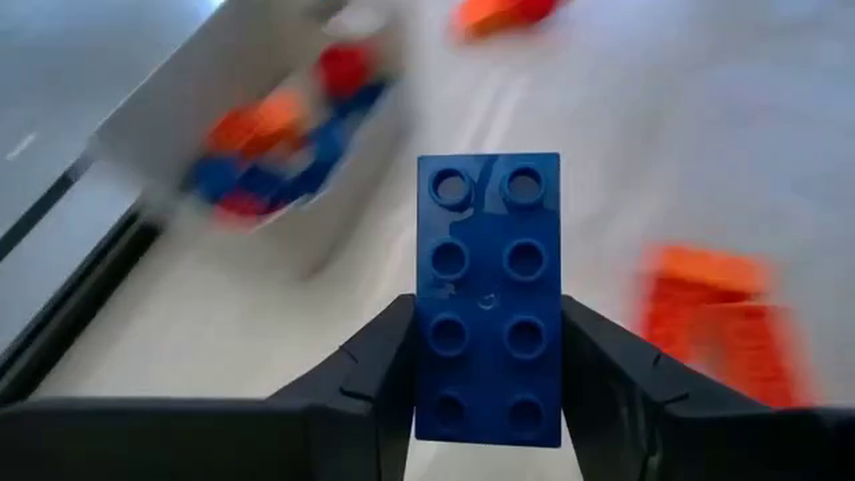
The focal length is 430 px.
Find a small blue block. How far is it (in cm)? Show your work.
Location: (215, 173)
Edge pixels: (215, 156), (215, 202)
Size in the image = 202 - 156 = 46 px
Actual size ~ 3.4 cm
Depth = focal length * actual size / size in the image = 430 * 3.4 / 46 = 31.8 cm
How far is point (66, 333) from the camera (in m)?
0.271
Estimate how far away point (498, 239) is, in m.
0.092
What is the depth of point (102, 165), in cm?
24.7
